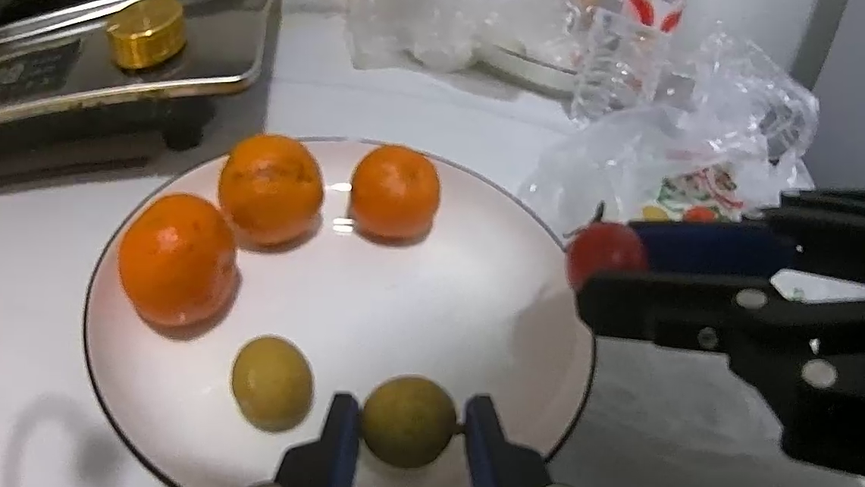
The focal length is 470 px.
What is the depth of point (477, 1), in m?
0.309
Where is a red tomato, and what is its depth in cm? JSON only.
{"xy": [605, 252], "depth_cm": 12.2}
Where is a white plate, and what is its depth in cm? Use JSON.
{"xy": [488, 290], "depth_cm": 19.2}
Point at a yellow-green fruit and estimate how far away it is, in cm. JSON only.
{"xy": [410, 421], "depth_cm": 11.1}
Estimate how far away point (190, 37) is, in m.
0.193
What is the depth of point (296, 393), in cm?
12.8
